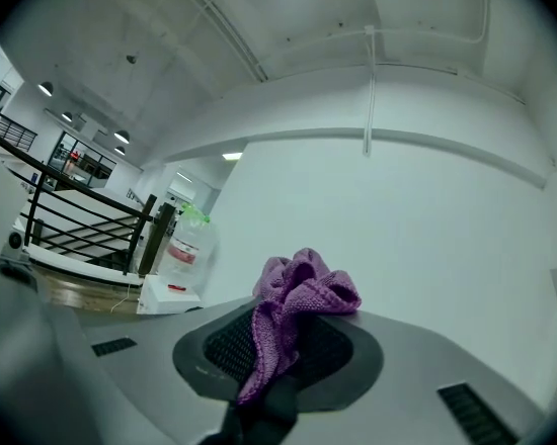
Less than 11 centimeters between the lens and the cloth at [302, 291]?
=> Yes.
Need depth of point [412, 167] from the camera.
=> Around 59.6 centimeters.
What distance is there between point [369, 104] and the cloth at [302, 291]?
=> Looks like 128.1 centimeters.
